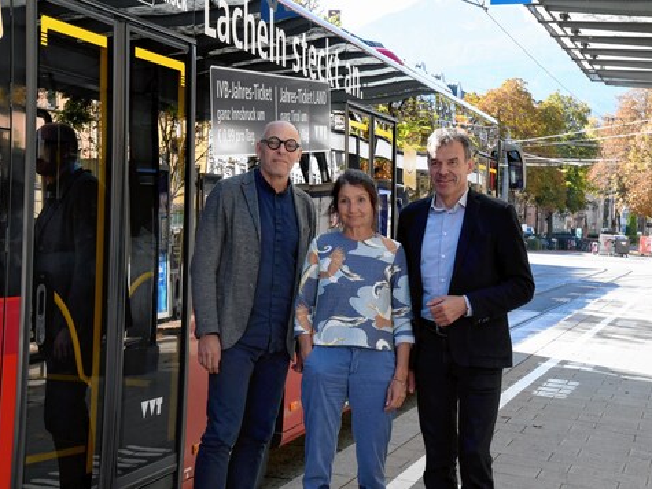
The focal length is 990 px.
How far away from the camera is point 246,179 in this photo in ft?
14.5

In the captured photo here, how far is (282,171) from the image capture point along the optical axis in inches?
174

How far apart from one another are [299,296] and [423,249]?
2.06ft

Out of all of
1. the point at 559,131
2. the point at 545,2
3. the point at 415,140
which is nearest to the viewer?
the point at 415,140

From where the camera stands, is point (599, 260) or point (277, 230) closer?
point (277, 230)

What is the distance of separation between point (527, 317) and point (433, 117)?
11079mm

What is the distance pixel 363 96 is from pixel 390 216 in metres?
1.22

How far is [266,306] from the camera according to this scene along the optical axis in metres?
4.43

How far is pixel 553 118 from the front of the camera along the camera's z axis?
248 ft

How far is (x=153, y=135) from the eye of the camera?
4297 millimetres

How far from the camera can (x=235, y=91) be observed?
508 centimetres

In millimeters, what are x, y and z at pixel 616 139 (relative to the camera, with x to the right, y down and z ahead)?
(20134, -7273, 69104)

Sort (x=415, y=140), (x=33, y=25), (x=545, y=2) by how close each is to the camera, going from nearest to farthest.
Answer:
(x=33, y=25) → (x=415, y=140) → (x=545, y=2)

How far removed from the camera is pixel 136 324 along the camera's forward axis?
166 inches

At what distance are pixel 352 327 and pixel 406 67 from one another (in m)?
4.50

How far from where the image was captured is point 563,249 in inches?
2983

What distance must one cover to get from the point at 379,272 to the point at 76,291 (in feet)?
4.46

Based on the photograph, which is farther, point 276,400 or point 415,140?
point 415,140

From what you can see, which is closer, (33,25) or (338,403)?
(33,25)

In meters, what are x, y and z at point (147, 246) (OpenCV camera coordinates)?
(-0.78, 0.01, 4.28)

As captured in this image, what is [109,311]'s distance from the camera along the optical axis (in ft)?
13.1

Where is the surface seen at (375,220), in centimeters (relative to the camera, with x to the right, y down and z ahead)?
(23, -11, 454)

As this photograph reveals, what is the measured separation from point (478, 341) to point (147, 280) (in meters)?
1.50
